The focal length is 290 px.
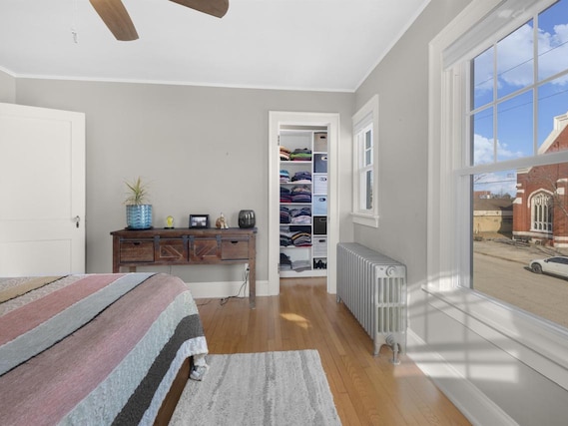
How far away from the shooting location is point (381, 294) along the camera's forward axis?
2.02m

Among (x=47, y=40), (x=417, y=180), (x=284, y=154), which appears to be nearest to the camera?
(x=417, y=180)

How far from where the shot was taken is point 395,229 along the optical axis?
2275 millimetres

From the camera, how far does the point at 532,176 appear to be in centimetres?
122

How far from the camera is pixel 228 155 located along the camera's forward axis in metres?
3.36

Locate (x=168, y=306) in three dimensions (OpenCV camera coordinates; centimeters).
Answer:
(-55, 45, 141)

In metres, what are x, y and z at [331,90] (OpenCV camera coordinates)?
(0.57, -1.44, 3.38)

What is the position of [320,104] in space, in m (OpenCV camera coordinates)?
(0.44, -1.28, 3.40)

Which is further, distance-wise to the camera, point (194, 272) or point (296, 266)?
point (296, 266)

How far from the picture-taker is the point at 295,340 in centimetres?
229

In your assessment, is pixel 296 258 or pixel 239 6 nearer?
pixel 239 6

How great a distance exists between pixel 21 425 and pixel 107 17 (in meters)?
1.81

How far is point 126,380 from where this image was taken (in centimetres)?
93

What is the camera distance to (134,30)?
5.65ft

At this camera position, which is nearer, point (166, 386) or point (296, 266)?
point (166, 386)

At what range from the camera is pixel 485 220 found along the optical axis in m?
1.54

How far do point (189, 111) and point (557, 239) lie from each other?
3334mm

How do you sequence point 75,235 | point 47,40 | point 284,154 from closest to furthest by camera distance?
point 47,40 < point 75,235 < point 284,154

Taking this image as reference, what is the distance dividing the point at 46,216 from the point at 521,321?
12.5 feet

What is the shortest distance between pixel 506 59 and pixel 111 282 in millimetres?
2248

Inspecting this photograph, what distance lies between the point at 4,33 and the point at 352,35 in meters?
2.81

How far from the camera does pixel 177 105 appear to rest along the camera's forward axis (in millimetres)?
3314

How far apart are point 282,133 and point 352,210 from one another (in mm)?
1774
